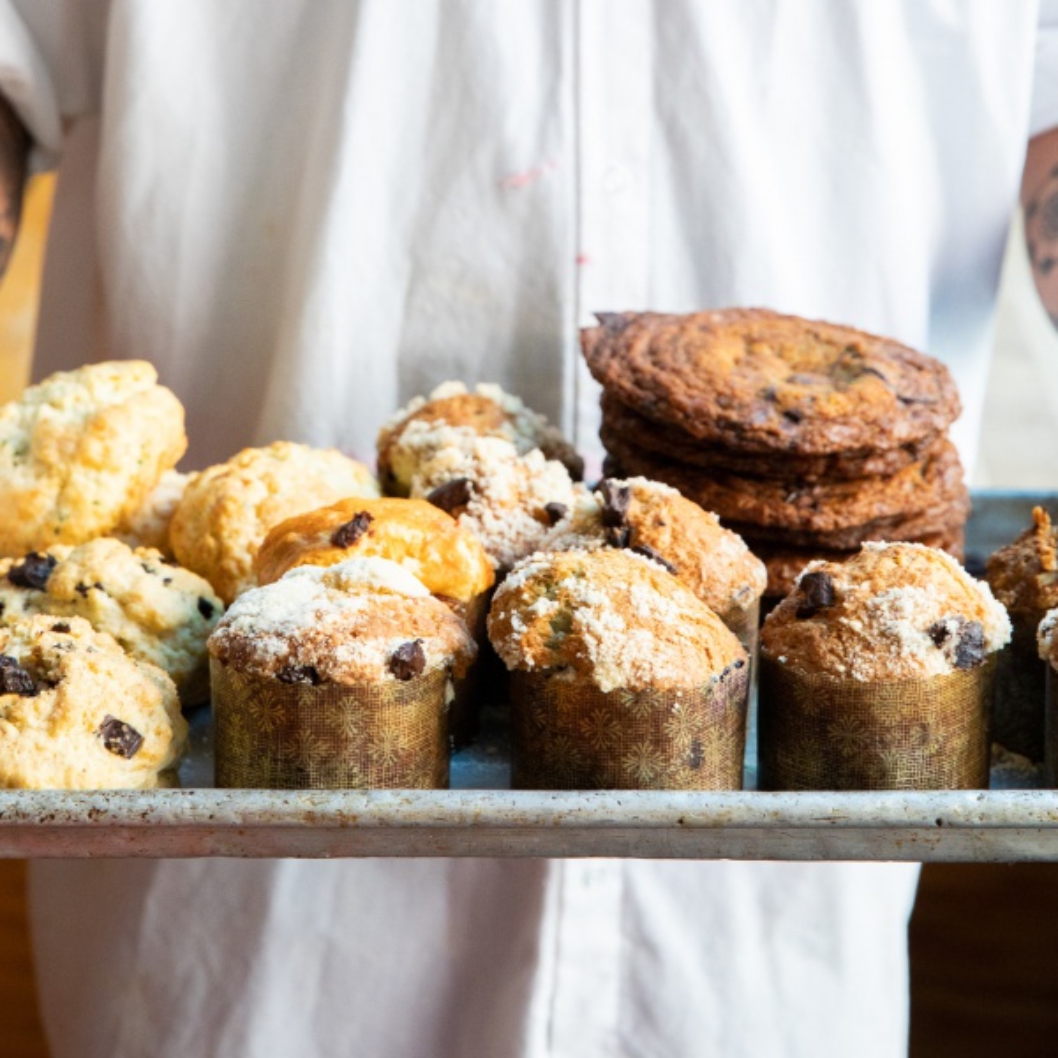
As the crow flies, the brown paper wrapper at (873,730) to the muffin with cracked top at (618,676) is 7.2 cm.
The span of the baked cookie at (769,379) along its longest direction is 11.8 cm.
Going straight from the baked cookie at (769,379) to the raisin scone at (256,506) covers 16.5 cm.
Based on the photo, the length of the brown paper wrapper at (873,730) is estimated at 6.2 cm.
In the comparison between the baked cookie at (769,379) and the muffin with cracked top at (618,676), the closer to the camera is the muffin with cracked top.
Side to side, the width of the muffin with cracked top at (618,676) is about 6.9 cm.
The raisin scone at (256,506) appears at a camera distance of 66.6 cm.
